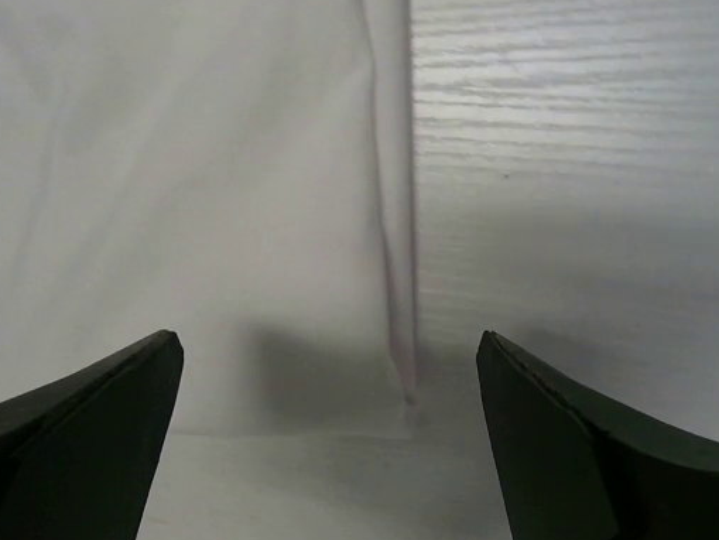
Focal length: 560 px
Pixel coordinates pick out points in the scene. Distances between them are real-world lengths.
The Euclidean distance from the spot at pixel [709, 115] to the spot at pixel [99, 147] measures 21.0 cm.
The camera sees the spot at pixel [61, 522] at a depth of 8.8 cm.
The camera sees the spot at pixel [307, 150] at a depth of 19.3 cm.
